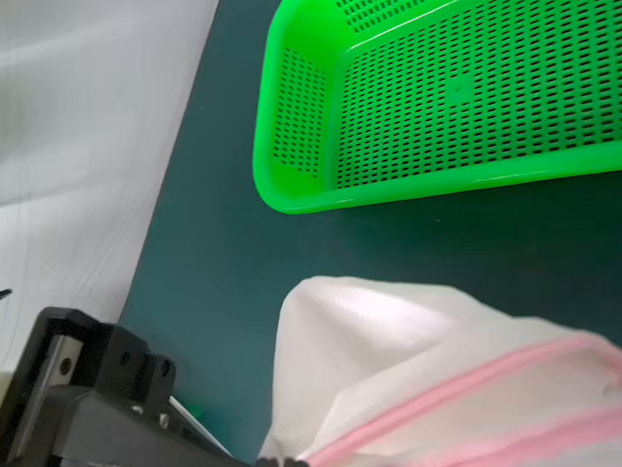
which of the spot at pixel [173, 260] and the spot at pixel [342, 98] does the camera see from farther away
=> The spot at pixel [173, 260]
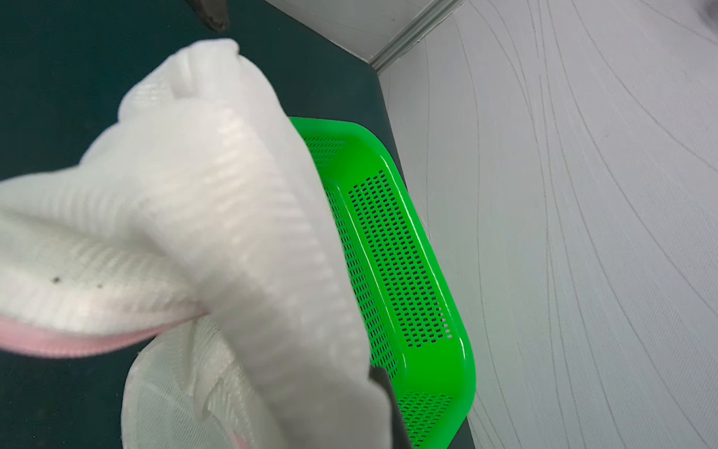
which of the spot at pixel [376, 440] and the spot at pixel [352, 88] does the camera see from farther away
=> The spot at pixel [352, 88]
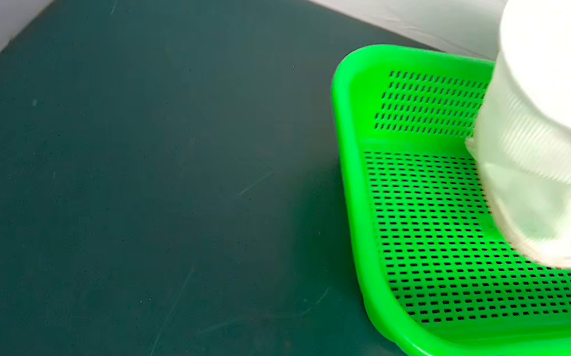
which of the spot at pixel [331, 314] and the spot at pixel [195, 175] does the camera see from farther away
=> The spot at pixel [195, 175]
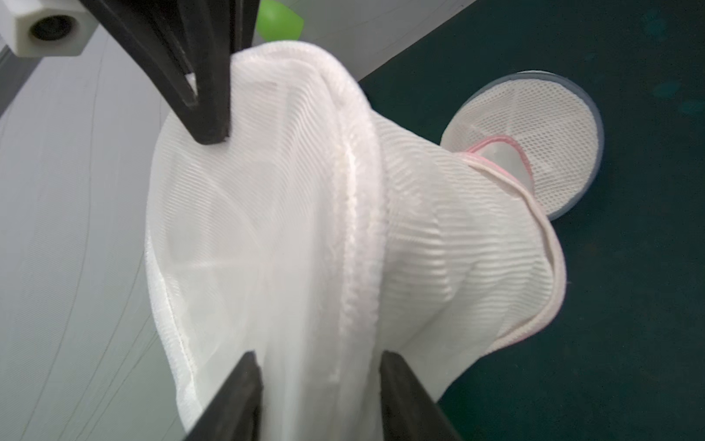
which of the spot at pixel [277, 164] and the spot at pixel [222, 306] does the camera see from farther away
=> The spot at pixel [222, 306]
